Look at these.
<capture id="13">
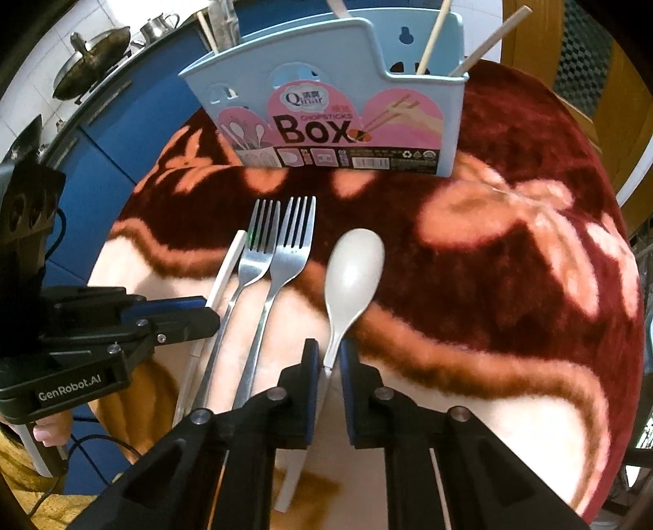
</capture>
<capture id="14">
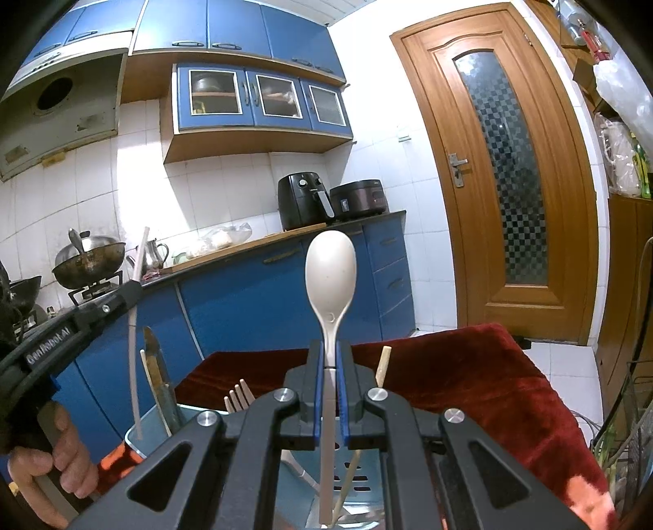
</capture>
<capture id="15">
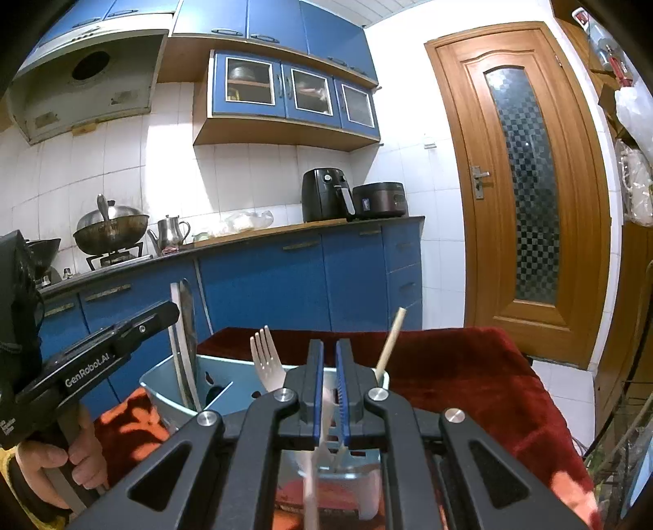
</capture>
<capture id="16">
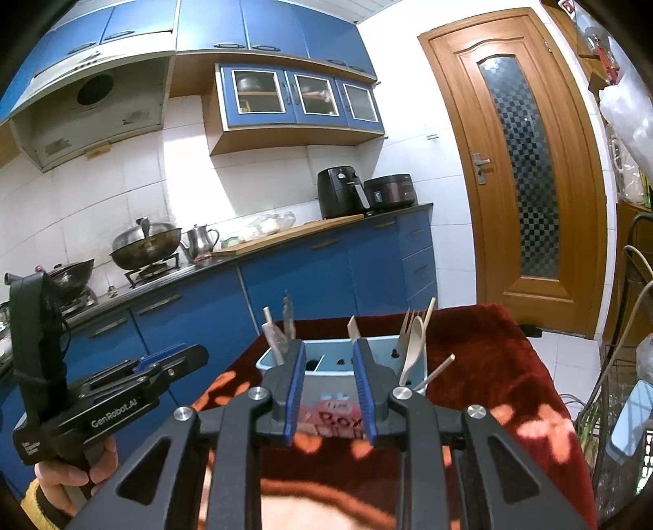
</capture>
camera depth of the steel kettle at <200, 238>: 104 cm
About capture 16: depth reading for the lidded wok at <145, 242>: 66 cm
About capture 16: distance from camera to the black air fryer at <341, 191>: 125 cm
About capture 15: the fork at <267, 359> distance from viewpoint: 15 cm
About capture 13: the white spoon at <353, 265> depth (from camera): 13 cm
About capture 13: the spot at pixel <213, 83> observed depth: 12 cm
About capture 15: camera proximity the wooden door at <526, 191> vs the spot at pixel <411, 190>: the wooden door at <526, 191>
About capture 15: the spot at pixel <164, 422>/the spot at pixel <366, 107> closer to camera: the spot at pixel <164, 422>
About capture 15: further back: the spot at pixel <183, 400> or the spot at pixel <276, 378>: the spot at pixel <183, 400>
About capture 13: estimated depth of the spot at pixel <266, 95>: 12 cm
